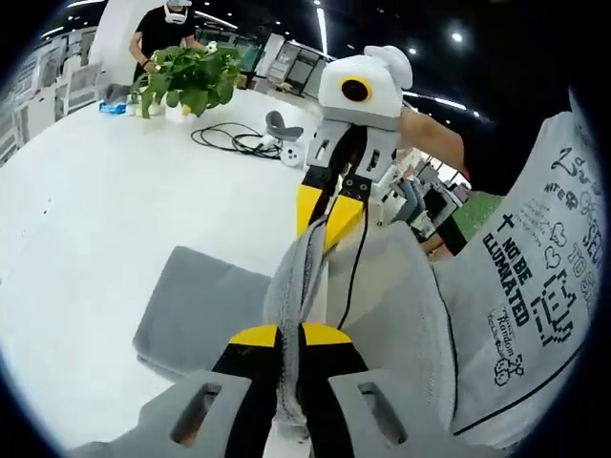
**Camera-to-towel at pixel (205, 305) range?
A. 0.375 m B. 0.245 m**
B. 0.245 m

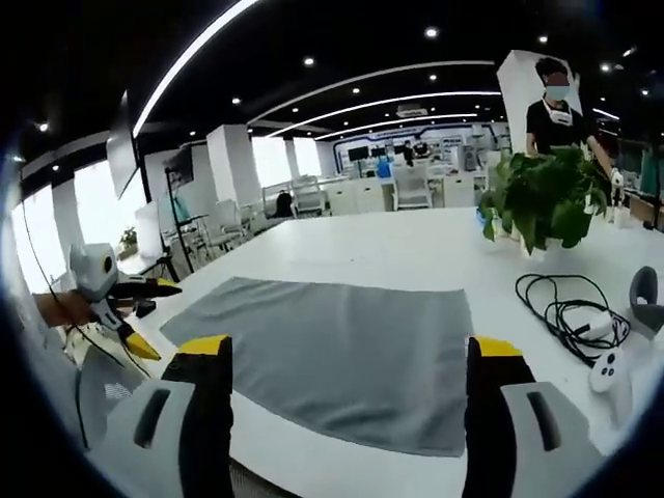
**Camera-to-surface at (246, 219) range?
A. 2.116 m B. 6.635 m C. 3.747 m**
C. 3.747 m

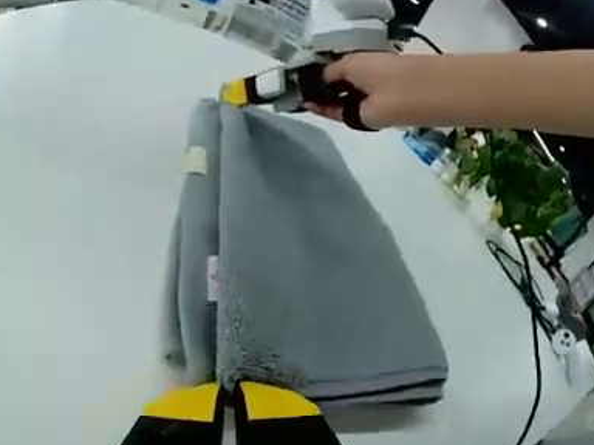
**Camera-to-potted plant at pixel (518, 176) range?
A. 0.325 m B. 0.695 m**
B. 0.695 m

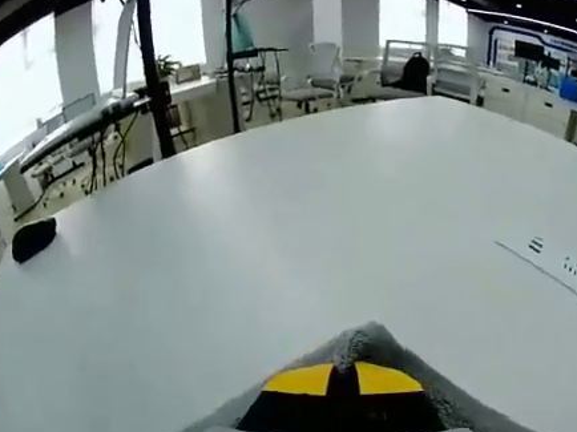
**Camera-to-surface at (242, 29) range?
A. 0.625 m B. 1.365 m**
B. 1.365 m

